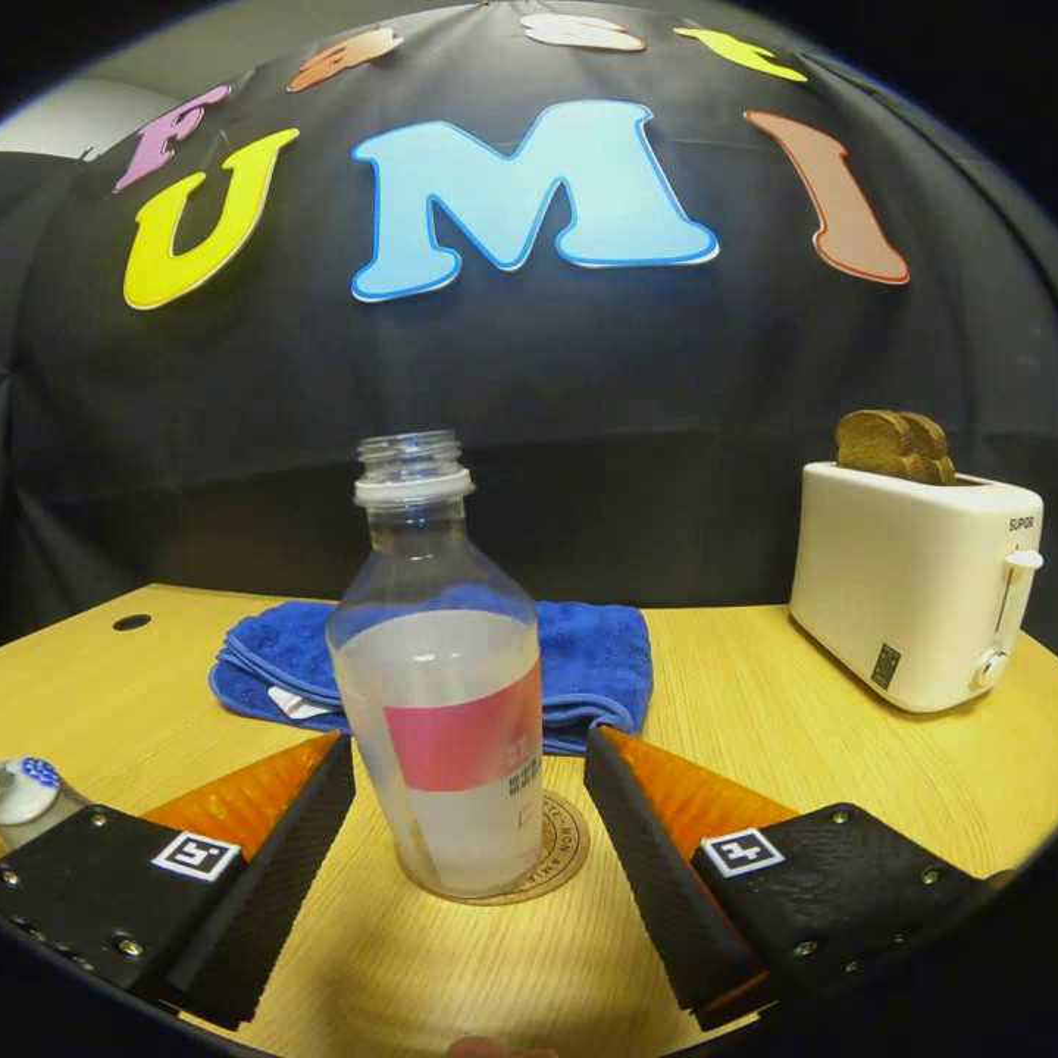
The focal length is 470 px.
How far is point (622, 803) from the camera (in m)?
0.10
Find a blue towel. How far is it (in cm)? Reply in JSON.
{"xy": [591, 637], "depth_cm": 26.1}
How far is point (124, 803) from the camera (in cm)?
15.5
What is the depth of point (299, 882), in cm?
7.7
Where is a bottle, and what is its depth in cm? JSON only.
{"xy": [435, 651], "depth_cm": 9.2}
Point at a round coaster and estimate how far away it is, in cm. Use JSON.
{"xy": [565, 832], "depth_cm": 14.7}
